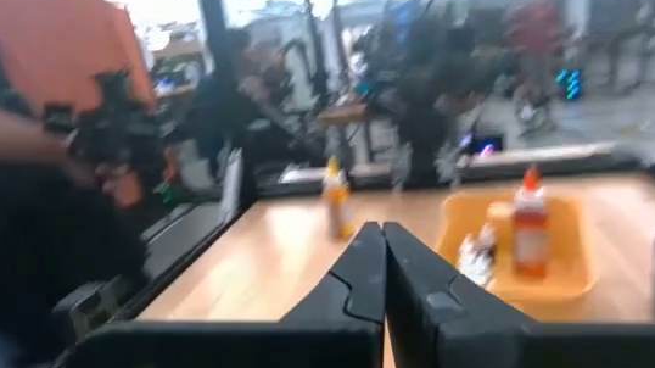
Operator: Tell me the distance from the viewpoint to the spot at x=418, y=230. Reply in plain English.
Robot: The spot at x=418, y=230 has a depth from the camera of 580 mm.
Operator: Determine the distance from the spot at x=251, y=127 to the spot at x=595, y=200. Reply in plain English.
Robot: The distance of the spot at x=251, y=127 from the spot at x=595, y=200 is about 604 mm.
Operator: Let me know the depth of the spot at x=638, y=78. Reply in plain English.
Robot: The camera is separated from the spot at x=638, y=78 by 3429 mm.
